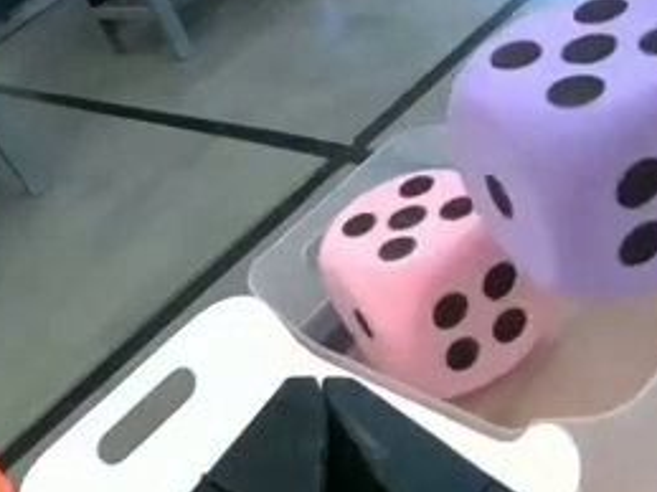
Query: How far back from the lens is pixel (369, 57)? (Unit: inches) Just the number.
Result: 113.2
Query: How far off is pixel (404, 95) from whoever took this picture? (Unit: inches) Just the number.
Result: 100.9
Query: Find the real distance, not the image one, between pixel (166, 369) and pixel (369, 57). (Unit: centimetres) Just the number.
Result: 260.7
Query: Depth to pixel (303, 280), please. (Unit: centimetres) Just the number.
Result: 40.2
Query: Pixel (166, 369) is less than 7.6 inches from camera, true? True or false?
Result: false
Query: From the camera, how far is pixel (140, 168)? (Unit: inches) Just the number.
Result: 113.3
